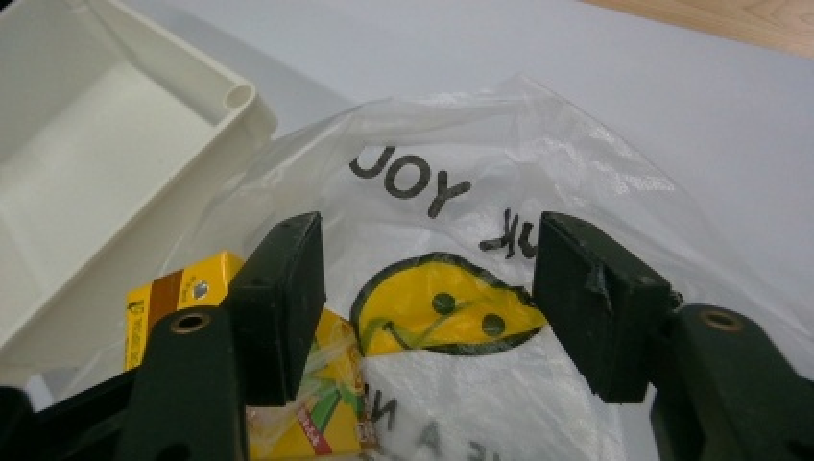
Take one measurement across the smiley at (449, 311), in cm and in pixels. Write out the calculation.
Actual span ≈ 5.1 cm
Opposite edges: (449, 254), (449, 352)
Span in pixels = 352 − 254 = 98 px
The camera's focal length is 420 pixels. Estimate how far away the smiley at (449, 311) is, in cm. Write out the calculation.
Distance = focal length × actual span ÷ span in pixels = 420 × 5.1 ÷ 98 = 21.9 cm
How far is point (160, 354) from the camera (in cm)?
6.2
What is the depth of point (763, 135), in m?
0.211
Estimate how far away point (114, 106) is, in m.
0.375
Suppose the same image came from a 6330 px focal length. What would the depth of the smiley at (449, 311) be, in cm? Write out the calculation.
Distance = focal length × actual span ÷ span in pixels = 6330 × 5.1 ÷ 98 = 329.4 cm
